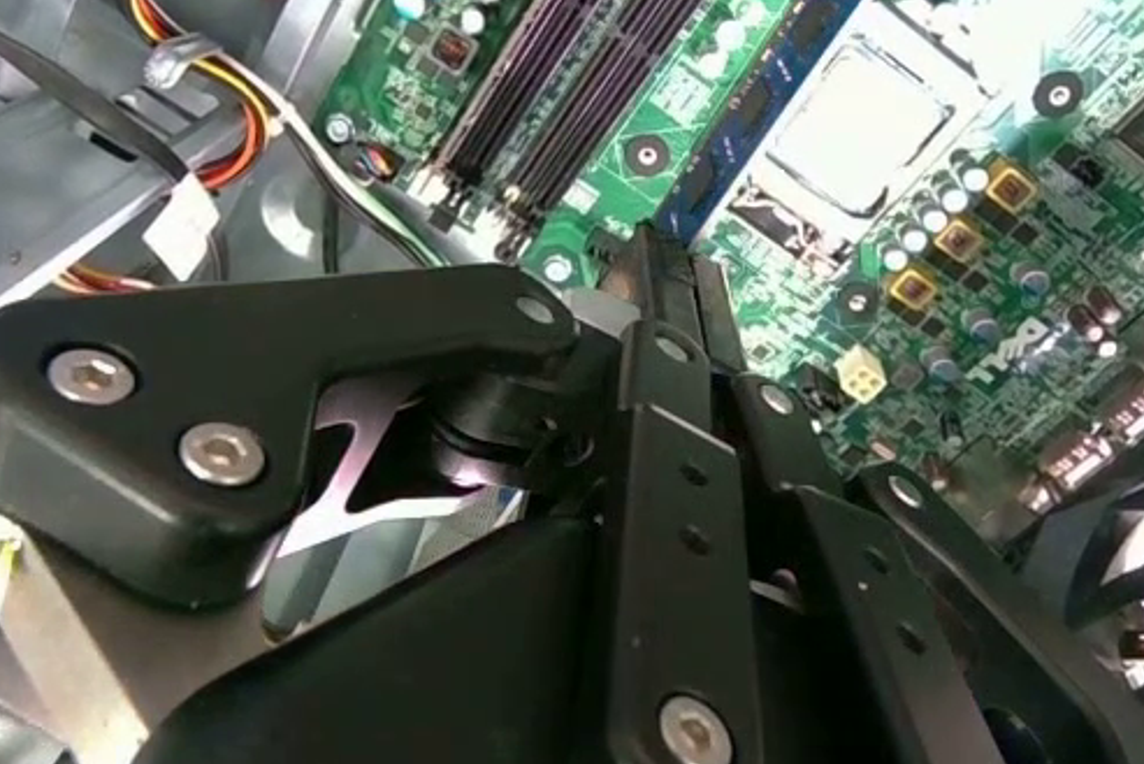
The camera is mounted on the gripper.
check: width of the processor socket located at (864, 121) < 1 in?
No.
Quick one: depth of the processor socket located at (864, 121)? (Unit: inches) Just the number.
9.3
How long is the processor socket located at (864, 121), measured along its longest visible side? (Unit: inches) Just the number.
2.6
